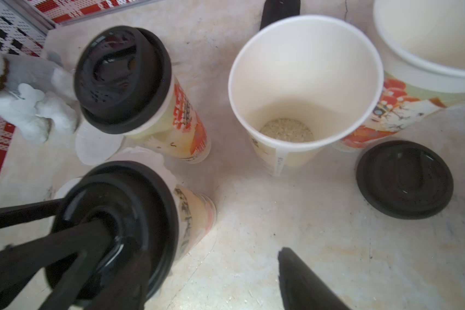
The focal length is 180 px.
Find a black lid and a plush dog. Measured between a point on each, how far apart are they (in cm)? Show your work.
Black lid: pixel (405, 182), depth: about 21.4 cm
Plush dog: pixel (23, 86), depth: about 33.1 cm
Difference in the image plane: about 58.7 cm
Depth difference = 33.1 - 21.4 = 11.7 cm
Distance = sqrt(difference in the image plane^2 + depth difference^2) = sqrt(58.7^2 + 11.7^2) = 59.9 cm
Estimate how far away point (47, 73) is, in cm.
37.0
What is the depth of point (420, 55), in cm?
10.9
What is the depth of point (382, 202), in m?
0.22
